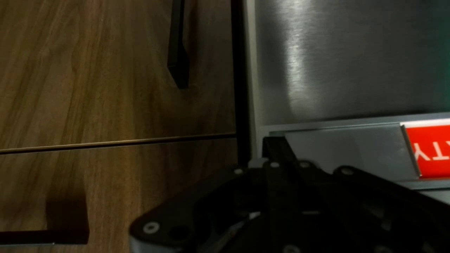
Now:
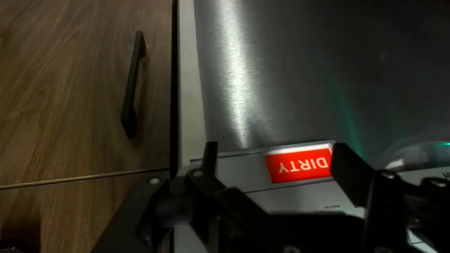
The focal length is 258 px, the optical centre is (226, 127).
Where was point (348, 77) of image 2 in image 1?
out of view
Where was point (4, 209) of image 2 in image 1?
[45, 177]
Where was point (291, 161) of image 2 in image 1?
[434, 142]
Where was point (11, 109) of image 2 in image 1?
[40, 45]
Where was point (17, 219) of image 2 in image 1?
[60, 190]
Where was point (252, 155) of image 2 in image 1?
[365, 127]
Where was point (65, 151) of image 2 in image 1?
[105, 105]
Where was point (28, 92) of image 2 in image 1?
[55, 21]
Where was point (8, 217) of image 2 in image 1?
[51, 187]
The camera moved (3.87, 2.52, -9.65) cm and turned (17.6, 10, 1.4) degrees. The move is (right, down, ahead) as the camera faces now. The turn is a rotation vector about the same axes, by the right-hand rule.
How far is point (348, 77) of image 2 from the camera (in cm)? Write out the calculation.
In image 1: out of view, so can't triangulate
Depth by eye: about 39.0 cm
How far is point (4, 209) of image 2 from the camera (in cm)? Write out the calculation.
In image 1: (45, 177)
Lens distortion: small
Without the rotation = (45, 177) rotated by (-17.6, -10, -1.4) degrees = (-63, 292)
Parallax in y = 292 - 209 = 83 px
Pixels from centre = 292 - 127 = 165 px
Depth = (focal length * move down - pixels from centre * move ahead) / parallax = (258 * 2.52 - 165 * (-9.65)) / 83 = (650.16 - (-1592.25)) / 83 = 2242.41 / 83 = 27.0 cm
